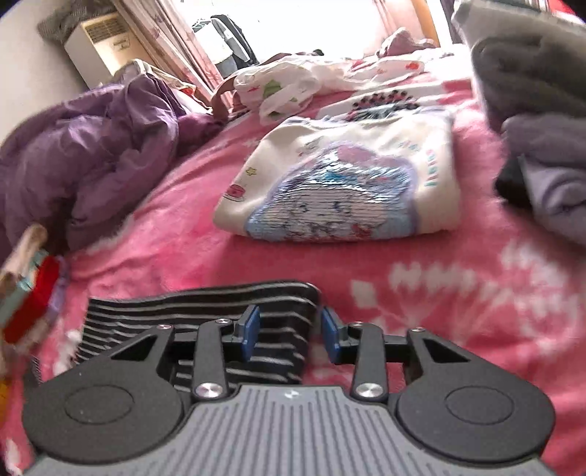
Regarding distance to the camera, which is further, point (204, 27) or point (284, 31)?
point (284, 31)

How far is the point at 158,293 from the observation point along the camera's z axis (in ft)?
0.862

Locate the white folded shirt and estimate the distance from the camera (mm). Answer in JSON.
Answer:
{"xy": [341, 190], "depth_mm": 191}

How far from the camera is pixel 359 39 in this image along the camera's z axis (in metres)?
2.303

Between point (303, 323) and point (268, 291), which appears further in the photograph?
point (268, 291)

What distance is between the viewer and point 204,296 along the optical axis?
0.209m

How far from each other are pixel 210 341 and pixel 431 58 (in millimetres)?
696

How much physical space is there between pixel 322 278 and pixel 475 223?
0.386ft

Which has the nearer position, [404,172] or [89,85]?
[404,172]

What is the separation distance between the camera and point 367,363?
0.235 ft

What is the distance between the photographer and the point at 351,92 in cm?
42.5

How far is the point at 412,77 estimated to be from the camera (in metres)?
0.398

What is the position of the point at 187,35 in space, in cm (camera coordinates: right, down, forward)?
(-76.0, -156.8, 145.4)

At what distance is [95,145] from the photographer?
0.504 meters

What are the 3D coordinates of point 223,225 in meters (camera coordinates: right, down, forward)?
(-0.062, -0.020, 0.251)

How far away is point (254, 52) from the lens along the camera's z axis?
2.369 metres

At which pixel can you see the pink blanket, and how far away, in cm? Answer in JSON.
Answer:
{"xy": [403, 264], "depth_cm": 16.2}

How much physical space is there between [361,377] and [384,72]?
0.546m

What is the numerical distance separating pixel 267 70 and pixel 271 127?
0.149 metres
